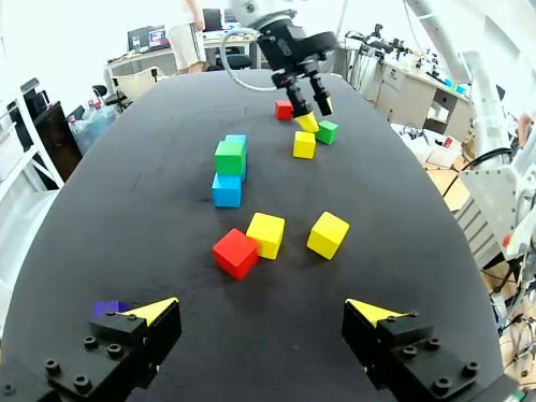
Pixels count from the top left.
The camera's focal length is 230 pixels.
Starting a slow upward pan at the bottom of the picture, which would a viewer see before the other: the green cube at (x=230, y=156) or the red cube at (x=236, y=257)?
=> the red cube
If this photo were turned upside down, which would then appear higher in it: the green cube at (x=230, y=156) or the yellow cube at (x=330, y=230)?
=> the yellow cube
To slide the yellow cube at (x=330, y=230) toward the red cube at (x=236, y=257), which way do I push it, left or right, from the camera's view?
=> left
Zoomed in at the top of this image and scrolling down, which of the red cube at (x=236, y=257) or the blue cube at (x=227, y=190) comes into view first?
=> the blue cube
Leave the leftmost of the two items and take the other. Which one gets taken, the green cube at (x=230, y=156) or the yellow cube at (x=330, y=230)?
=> the yellow cube
